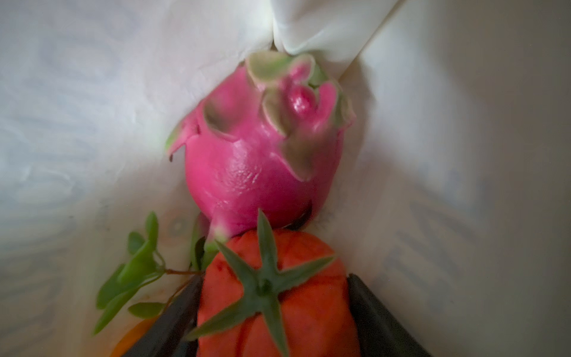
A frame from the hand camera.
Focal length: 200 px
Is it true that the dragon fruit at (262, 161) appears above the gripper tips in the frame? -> yes
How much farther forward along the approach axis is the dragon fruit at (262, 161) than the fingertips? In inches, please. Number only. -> 0.3
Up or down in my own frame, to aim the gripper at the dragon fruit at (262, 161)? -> up
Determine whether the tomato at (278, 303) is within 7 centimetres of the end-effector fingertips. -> yes
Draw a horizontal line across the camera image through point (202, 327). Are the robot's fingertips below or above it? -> above
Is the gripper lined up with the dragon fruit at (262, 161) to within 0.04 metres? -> no
